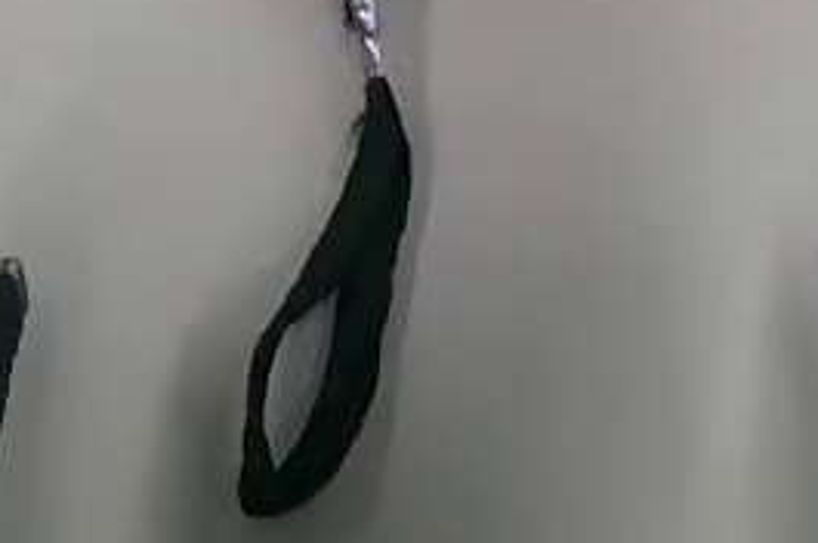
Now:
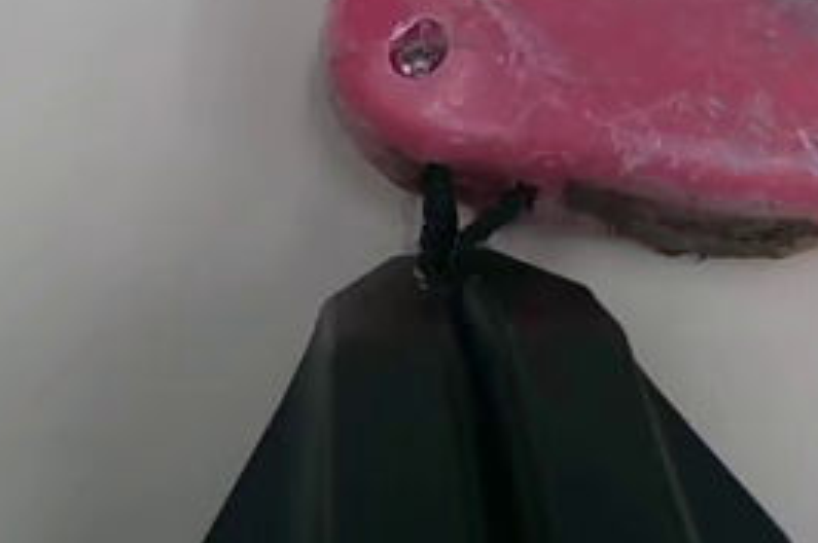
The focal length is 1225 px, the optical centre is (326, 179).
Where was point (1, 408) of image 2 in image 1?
[8, 38]
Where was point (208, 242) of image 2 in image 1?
out of view
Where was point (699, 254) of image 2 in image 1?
out of view
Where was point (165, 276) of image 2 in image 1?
out of view
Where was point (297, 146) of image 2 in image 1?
out of view
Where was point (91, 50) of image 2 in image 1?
out of view
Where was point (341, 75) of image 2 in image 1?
out of view
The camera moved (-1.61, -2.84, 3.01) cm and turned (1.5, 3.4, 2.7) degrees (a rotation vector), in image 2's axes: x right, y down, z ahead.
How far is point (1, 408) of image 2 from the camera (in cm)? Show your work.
Same point in image 1: (8, 38)
Lens distortion: small
With the camera's turn undone = (8, 38) rotated by (-1.5, -3.4, -2.7) degrees = (-76, 85)
Parallax in y = 85 - 408 = -323 px
Pixels from centre = 85 - 179 = -94 px
Depth = (focal length × move down - pixels from centre × move ahead) / parallax = (1225 × (-2.84) - (-94) × 3.01) / (-323) = (-3479 - (-282.94)) / (-323) = -3196.06 / (-323) = 9.9 cm
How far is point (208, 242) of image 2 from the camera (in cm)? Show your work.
Same point in image 1: out of view, so can't triangulate
Estimated depth ≈ 10.5 cm
